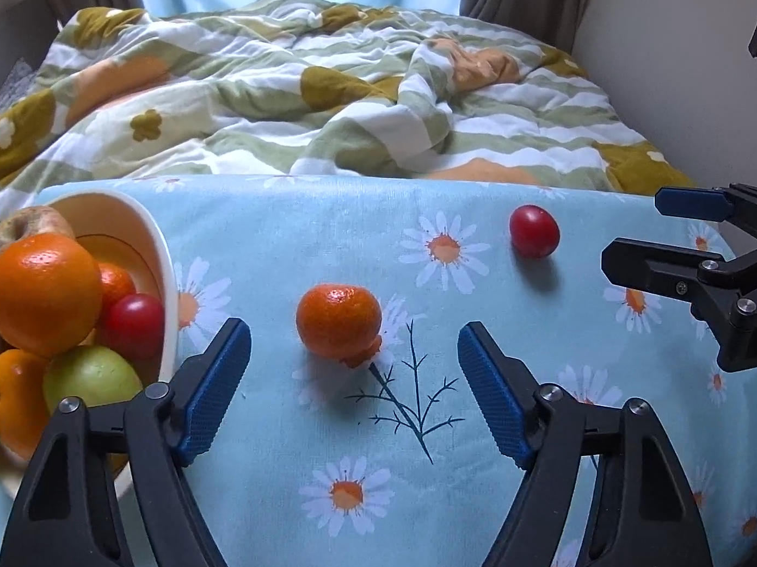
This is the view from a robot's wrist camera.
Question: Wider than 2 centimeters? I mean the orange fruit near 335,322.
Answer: yes

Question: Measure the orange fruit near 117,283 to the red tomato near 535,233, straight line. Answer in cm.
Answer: The segment joining the orange fruit near 117,283 and the red tomato near 535,233 has a length of 22.9 centimeters.

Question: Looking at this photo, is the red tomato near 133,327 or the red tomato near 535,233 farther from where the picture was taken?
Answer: Of the red tomato near 133,327 and the red tomato near 535,233, the more distant from the viewpoint is the red tomato near 535,233.

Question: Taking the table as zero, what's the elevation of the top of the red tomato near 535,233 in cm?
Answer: Measured up from the table, the highest point of the red tomato near 535,233 is at 2.4 centimeters.

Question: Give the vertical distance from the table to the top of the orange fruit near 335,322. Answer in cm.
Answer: Measured up from the table, the highest point of the orange fruit near 335,322 is at 3.3 centimeters.

